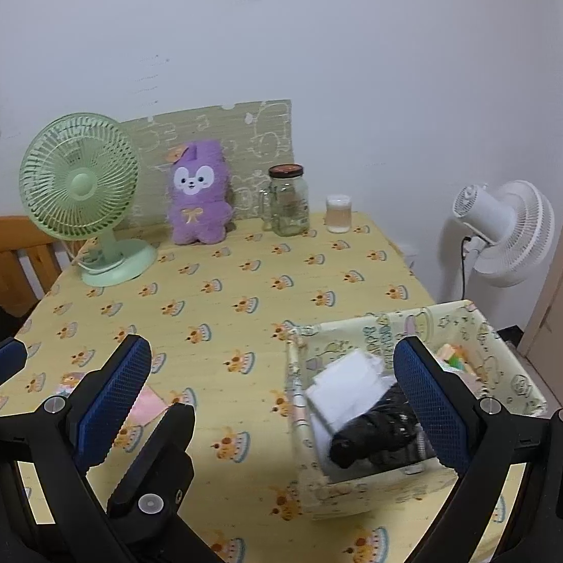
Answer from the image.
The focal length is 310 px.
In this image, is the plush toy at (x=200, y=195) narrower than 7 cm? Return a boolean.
False

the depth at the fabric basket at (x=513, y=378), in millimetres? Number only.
194

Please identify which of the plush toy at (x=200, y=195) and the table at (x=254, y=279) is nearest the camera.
table

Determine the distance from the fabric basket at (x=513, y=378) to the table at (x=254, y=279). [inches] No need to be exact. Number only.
17

